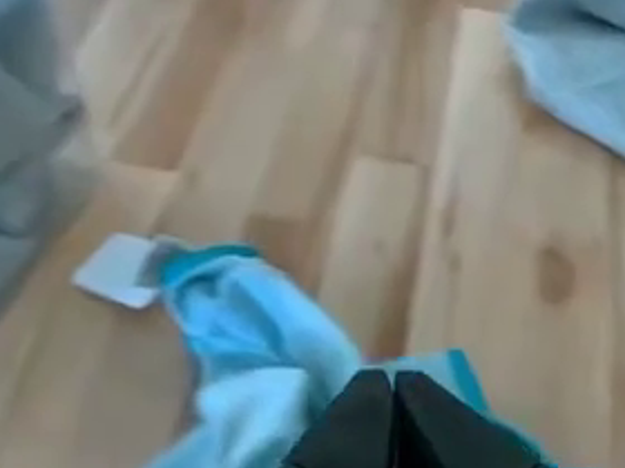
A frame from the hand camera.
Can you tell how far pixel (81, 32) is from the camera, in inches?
18.0

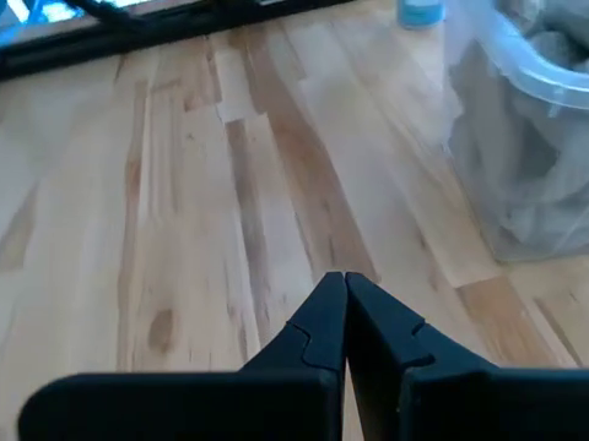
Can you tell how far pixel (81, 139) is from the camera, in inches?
17.4

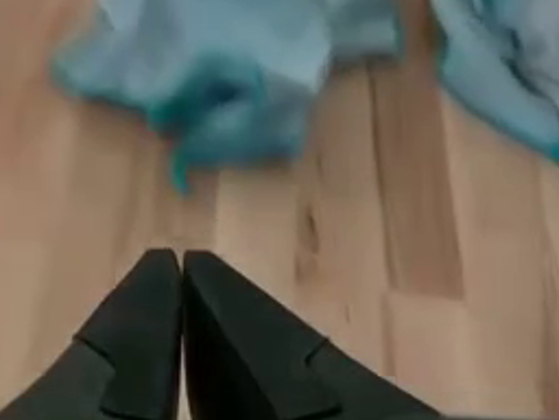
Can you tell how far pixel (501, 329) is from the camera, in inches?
15.6

